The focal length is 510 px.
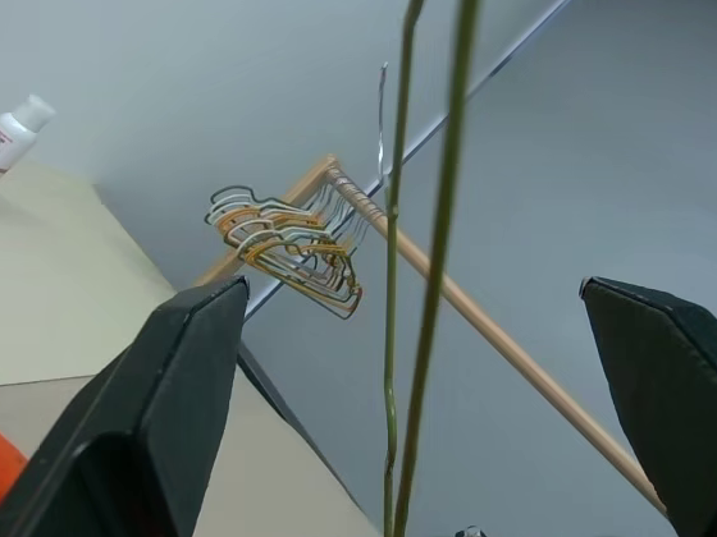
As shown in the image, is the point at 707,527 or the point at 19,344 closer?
the point at 707,527

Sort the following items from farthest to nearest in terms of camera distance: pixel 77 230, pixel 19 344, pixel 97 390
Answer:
1. pixel 77 230
2. pixel 19 344
3. pixel 97 390

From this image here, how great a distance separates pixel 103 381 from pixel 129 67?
2.392 ft

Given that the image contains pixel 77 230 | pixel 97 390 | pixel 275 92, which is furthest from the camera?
pixel 275 92

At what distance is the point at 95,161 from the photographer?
76.0 centimetres

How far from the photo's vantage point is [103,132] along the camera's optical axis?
0.729m

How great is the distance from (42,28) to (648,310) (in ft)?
2.251

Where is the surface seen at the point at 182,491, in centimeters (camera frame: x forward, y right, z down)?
(7.1, -2.5, 3.2)

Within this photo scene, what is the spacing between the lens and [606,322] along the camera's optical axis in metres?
0.095

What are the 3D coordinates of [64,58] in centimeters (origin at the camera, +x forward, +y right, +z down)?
(60.7, -35.3, -25.4)

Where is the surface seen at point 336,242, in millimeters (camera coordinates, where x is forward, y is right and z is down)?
(796, -36, -41)

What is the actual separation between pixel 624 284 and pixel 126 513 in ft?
0.296

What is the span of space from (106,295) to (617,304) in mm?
590

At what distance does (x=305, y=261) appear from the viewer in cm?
77.1

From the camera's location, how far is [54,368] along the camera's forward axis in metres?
0.411

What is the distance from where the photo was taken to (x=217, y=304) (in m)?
0.090

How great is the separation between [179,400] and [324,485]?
632 millimetres

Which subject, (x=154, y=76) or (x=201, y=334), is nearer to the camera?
(x=201, y=334)

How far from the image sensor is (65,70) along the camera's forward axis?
0.620 meters

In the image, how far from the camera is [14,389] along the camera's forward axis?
14.13 inches

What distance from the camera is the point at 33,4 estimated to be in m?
0.541

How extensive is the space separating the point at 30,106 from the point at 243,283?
1.615 ft
